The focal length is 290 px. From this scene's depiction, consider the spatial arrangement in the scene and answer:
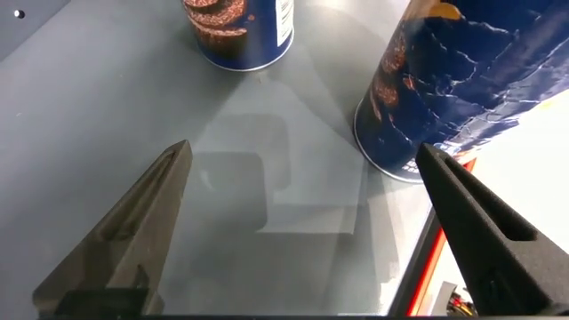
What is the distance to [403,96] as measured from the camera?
117 millimetres

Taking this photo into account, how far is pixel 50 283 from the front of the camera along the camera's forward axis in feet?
0.218

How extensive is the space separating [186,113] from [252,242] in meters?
0.091

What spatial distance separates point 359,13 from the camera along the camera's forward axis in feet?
0.673

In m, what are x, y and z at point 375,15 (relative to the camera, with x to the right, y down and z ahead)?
(0.064, -0.106, 0.204)

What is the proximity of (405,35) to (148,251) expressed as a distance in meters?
0.113

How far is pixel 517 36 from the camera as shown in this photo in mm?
74

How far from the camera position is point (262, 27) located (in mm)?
161

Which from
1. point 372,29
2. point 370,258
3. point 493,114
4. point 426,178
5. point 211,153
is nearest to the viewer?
point 493,114

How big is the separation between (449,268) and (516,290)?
0.081 meters

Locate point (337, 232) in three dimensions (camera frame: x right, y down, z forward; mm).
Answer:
(27, 35, 151)

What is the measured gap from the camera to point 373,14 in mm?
205

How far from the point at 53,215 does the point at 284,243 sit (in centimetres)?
13.0

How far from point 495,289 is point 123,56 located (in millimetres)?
241

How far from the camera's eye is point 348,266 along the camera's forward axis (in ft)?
0.473

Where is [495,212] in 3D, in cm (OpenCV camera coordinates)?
(6.7, 1.5, 9.2)

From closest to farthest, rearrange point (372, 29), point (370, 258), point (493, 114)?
point (493, 114), point (370, 258), point (372, 29)

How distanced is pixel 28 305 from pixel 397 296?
18.4 cm

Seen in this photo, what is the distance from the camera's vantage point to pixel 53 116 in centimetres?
18.7

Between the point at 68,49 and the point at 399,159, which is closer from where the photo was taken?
the point at 399,159

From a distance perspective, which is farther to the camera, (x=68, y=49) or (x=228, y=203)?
(x=68, y=49)

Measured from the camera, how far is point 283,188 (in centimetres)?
16.1

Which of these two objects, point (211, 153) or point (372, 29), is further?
point (372, 29)
